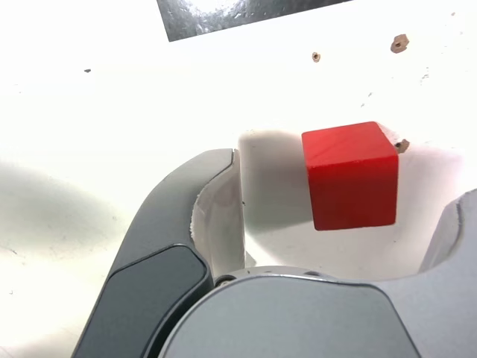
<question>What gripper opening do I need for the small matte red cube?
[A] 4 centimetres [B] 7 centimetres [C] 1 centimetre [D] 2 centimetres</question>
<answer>[A]</answer>
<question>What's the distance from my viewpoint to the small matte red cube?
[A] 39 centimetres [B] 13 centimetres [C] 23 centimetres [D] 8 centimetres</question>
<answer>[B]</answer>
